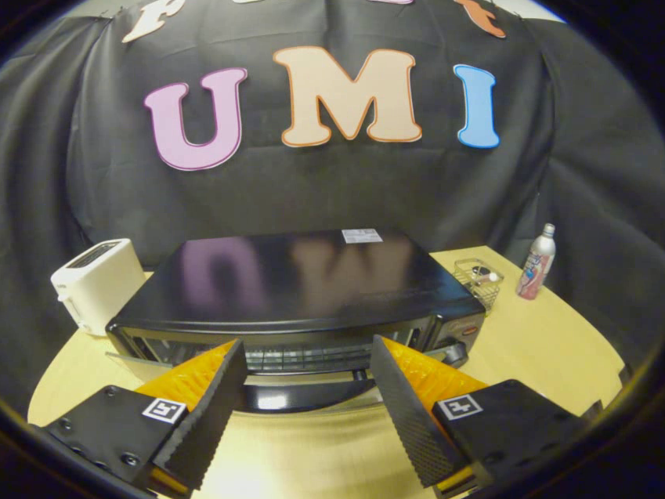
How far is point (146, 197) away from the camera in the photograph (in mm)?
570

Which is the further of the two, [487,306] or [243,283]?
[487,306]

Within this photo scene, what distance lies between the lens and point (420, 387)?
8.9cm

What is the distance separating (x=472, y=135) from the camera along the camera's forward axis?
1.922ft

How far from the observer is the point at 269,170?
0.581 meters

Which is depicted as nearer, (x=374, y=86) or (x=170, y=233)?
(x=374, y=86)

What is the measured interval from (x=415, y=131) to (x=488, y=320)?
0.531m

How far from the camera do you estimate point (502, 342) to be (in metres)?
0.357

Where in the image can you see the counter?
(545, 347)

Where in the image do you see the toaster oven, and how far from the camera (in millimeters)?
[294, 291], 215 millimeters

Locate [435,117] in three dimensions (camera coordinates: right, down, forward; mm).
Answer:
(278, -395, 555)

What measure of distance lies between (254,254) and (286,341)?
14.4 cm

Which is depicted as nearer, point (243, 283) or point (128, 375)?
point (243, 283)

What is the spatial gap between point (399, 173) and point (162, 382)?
0.667 m

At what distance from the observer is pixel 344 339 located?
6.88 inches

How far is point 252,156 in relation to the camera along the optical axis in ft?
1.830

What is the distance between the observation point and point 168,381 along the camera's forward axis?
0.081m

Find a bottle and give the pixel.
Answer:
[536, 262]

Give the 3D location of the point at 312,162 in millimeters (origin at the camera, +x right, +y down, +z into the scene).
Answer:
(-47, -240, 584)

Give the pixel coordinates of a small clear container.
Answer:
[480,280]

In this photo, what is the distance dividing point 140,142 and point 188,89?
215mm
